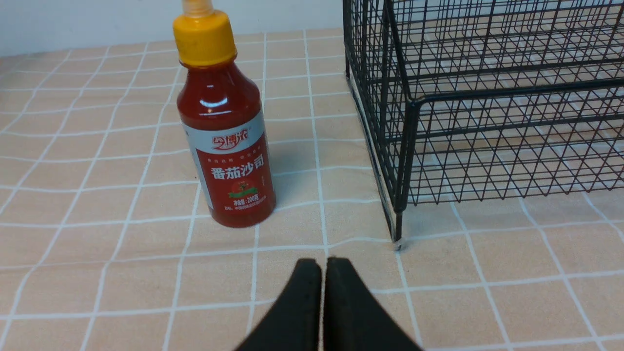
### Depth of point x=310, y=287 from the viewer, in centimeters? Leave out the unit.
9.6

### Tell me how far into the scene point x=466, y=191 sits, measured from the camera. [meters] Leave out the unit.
0.320

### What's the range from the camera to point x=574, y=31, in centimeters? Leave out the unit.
51.9

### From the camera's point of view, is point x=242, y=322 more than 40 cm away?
no

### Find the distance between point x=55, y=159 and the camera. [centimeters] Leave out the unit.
38.1

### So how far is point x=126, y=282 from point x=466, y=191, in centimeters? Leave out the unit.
23.8

